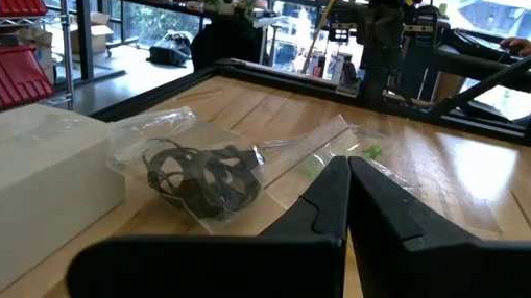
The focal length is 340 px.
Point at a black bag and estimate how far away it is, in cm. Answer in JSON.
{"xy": [171, 51], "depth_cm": 369.4}
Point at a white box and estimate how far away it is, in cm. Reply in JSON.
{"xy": [50, 188], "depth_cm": 25.2}
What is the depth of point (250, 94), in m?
0.690
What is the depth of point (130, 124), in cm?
33.3
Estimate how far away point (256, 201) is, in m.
0.374
